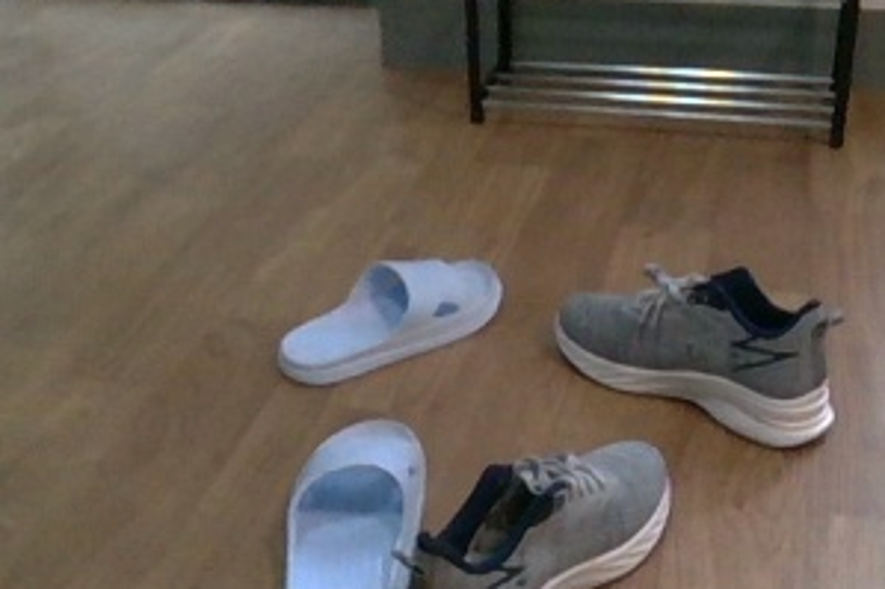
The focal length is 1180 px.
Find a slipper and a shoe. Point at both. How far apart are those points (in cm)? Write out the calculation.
Slipper: at (409, 306), depth ≈ 110.5 cm
Shoe: at (549, 528), depth ≈ 76.9 cm
Gap across the image ≈ 21.5 cm
Depth gap = 110.5 - 76.9 = 33.6 cm
Total distance = √(gap across the image² + depth gap²) = √(21.5² + 33.6²) = 39.9 cm
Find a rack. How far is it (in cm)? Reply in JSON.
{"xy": [501, 84], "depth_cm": 170.1}
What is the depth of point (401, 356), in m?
1.095
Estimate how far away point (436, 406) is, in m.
1.025
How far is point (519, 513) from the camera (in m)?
0.776
